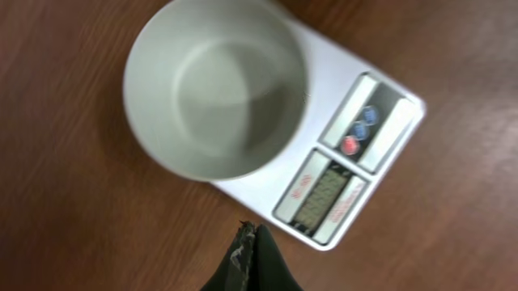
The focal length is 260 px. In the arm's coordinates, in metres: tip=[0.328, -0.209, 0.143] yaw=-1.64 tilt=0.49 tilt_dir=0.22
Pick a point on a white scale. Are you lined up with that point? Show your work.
White scale: at (310, 190)
Where the gripper would land: (281, 187)
Error right in the image ≈ 0.024 m
Error up in the image ≈ -0.001 m
Image right, in the arm's axes = (cos(yaw), sin(yaw)) = (cos(-1.64), sin(-1.64)) = (-0.069, -0.998)
Image up, in the arm's axes = (-sin(yaw), cos(yaw)) = (0.998, -0.069)
Move = error right * image right + error up * image up = 0.024 * (-0.069, -0.998) + (-0.001) * (0.998, -0.069) = (-0.003, -0.024) m
Goal = tip + move = (0.328, -0.209) + (-0.003, -0.024) = (0.325, -0.233) m
Length of the move = sqrt((-0.003)^2 + (-0.024)^2) = 0.024 m
Lined up (within 0.02 m)? 0.024 >= 0.02, so no
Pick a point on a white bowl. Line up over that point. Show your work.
White bowl: at (216, 82)
Where the gripper would land: (281, 187)
Error right in the image ≈ -0.051 m
Error up in the image ≈ 0.086 m
Image right, in the arm's axes = (cos(yaw), sin(yaw)) = (cos(-1.64), sin(-1.64)) = (-0.069, -0.998)
Image up, in the arm's axes = (-sin(yaw), cos(yaw)) = (0.998, -0.069)
Move = error right * image right + error up * image up = -0.051 * (-0.069, -0.998) + 0.086 * (0.998, -0.069) = (0.089, 0.045) m
Goal = tip + move = (0.328, -0.209) + (0.089, 0.045) = (0.417, -0.164) m
Length of the move = sqrt(0.089^2 + 0.045^2) = 0.100 m
Already lined up (within 0.02 m)? 0.100 >= 0.02, so no
